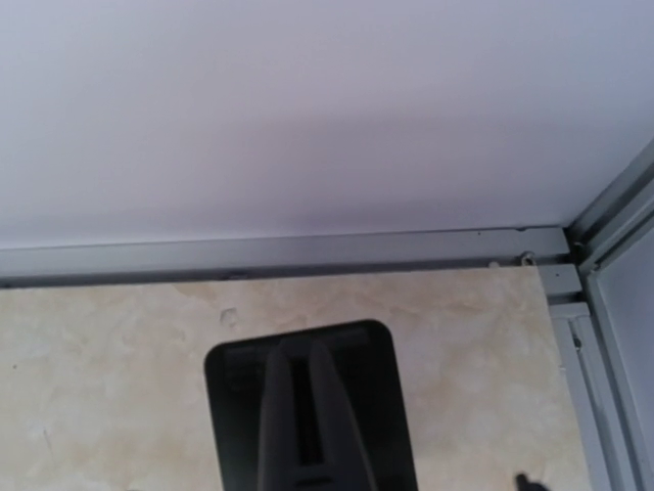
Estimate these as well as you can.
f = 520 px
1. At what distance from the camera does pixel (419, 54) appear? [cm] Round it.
roughly 21 cm
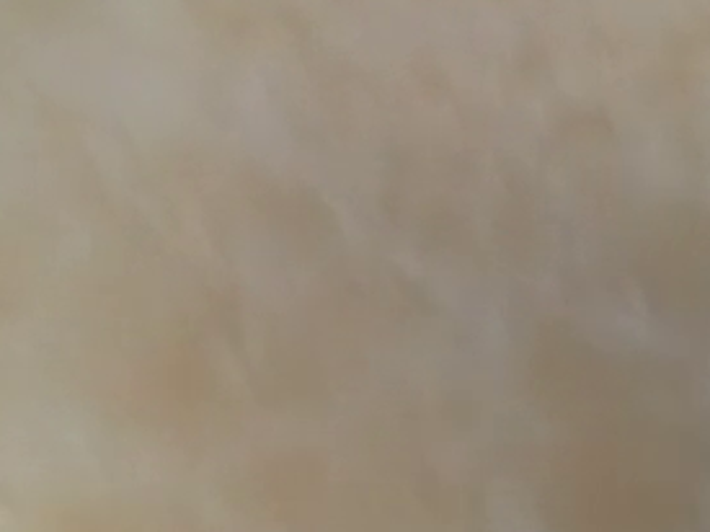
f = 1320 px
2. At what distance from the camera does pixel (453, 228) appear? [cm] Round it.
roughly 33 cm
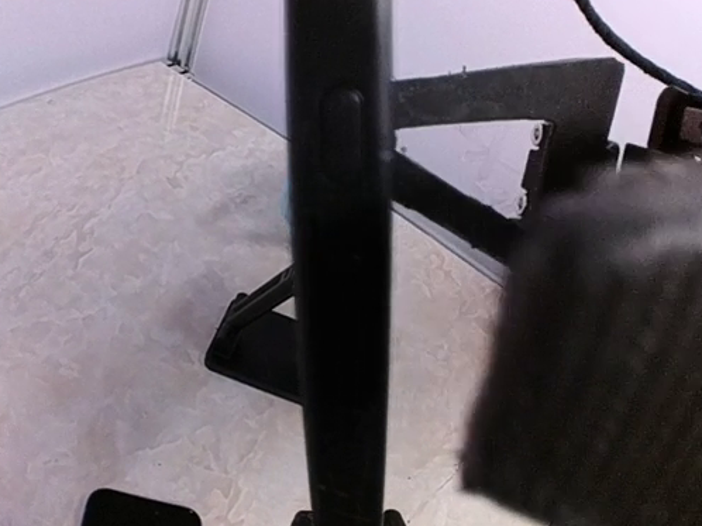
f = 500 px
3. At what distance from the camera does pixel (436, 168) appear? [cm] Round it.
roughly 62 cm
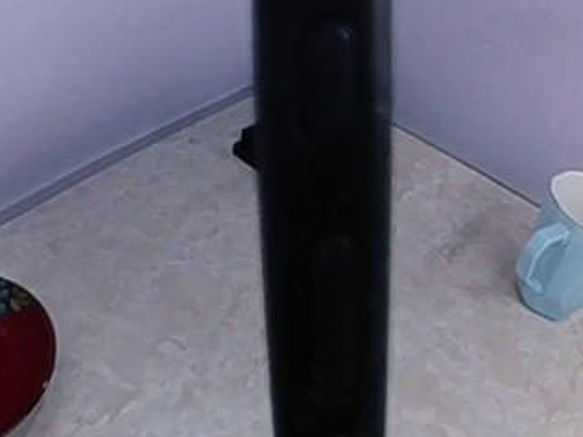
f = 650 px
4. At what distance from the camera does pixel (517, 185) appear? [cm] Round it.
roughly 75 cm
